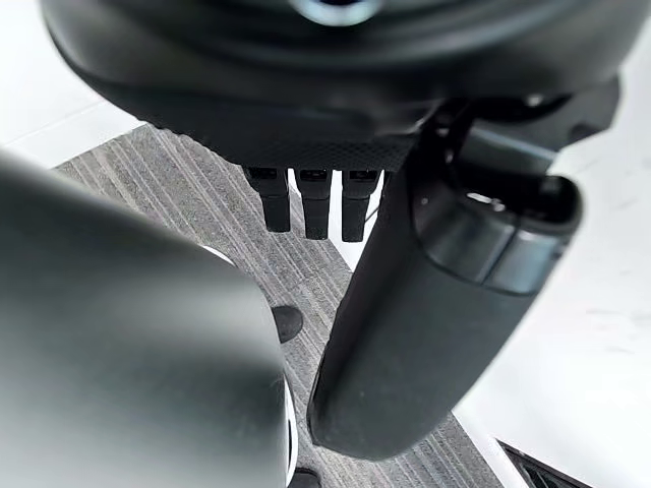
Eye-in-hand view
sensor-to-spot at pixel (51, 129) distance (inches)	19
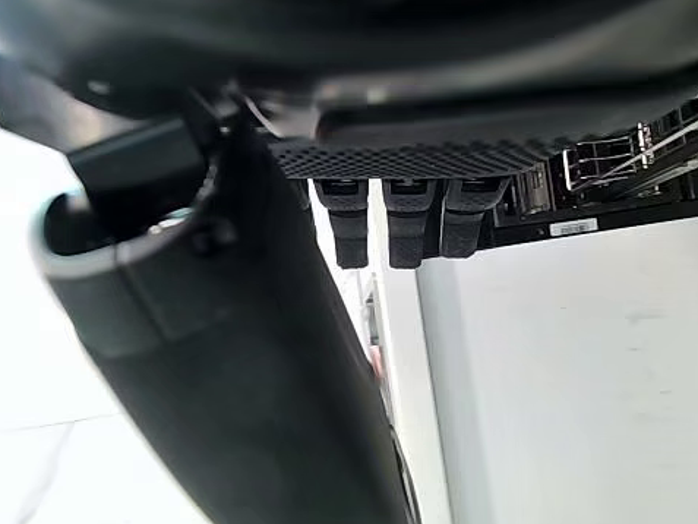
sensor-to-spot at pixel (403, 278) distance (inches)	19
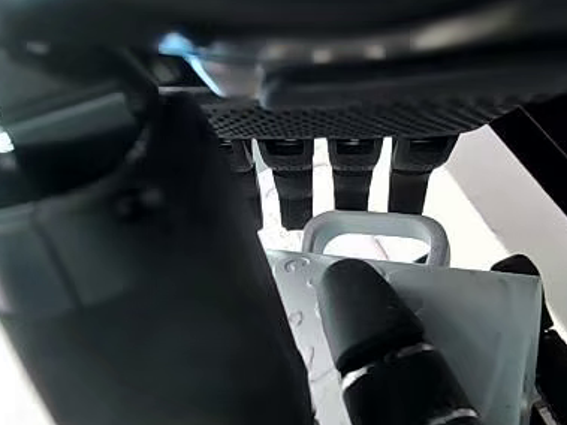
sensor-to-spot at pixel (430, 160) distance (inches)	5
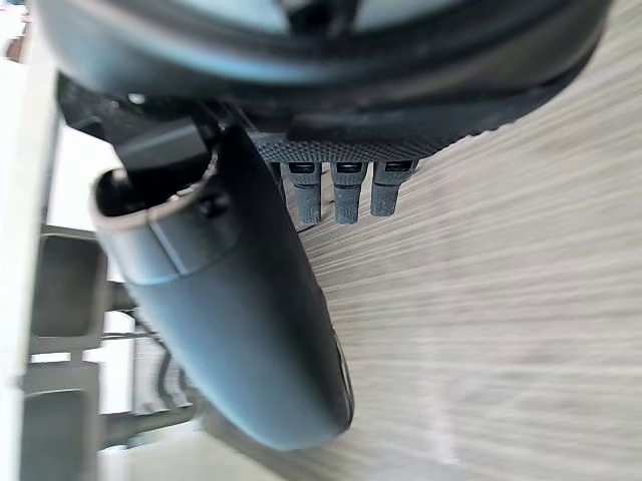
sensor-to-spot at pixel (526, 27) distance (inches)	2
